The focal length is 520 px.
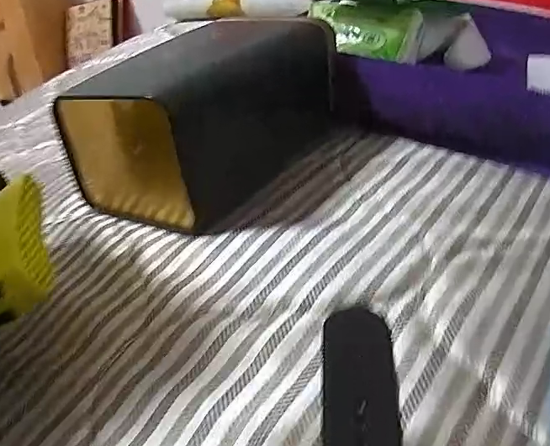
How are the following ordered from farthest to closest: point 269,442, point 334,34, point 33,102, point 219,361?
point 33,102 > point 334,34 > point 219,361 > point 269,442

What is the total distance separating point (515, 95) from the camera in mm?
218

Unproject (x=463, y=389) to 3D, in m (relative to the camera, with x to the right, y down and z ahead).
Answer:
(0.053, 0.046, 0.134)

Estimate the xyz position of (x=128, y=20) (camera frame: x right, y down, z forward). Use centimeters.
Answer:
(-28.4, -39.5, 90.9)

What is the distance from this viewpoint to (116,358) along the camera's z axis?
0.17 m

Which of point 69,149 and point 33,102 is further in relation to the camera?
point 33,102

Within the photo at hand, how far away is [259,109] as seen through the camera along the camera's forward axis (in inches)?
8.74

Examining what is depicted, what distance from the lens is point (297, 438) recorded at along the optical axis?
0.13 metres

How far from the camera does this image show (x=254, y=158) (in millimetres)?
229

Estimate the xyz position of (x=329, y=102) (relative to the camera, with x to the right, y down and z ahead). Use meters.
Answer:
(0.026, -0.063, 0.266)

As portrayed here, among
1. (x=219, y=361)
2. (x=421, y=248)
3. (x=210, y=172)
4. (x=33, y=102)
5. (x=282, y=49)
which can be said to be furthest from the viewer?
(x=33, y=102)

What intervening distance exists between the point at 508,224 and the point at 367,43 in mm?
142

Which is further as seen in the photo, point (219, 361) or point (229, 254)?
point (229, 254)

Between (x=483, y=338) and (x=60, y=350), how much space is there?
0.15 metres

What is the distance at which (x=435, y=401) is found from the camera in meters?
0.13

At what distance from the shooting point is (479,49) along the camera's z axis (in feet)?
1.08

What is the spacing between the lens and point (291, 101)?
24.0cm

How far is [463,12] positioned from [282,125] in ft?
0.59

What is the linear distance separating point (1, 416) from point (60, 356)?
3.1 cm

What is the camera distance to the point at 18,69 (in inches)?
39.33

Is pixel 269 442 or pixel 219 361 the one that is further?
pixel 219 361

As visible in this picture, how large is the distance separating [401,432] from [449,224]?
100mm

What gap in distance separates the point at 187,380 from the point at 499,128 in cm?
17.7
